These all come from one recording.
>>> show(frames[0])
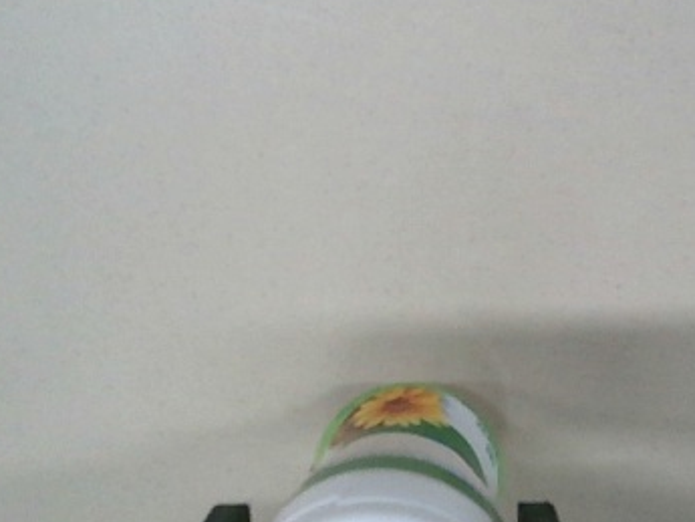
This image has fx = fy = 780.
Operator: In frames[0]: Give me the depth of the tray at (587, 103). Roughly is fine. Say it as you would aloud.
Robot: Eight inches.
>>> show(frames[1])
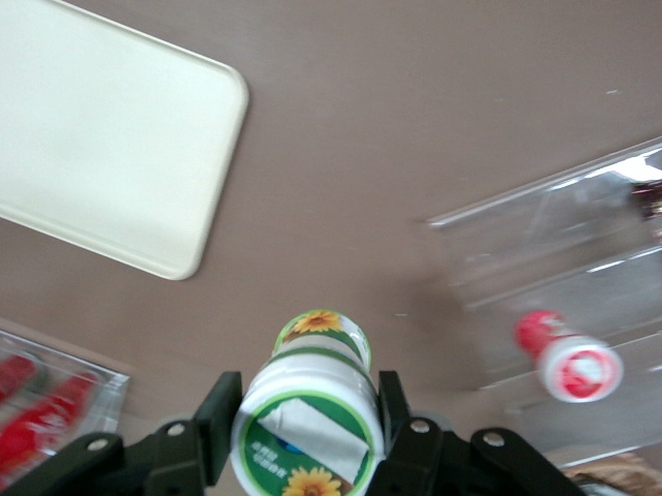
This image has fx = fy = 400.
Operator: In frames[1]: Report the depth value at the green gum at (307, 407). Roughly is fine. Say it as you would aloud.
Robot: Five inches.
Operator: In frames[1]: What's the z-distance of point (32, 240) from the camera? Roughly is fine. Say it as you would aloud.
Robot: Twenty inches.
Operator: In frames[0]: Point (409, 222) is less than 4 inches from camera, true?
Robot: Nope.
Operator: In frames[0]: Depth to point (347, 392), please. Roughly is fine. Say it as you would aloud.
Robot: Nine inches.
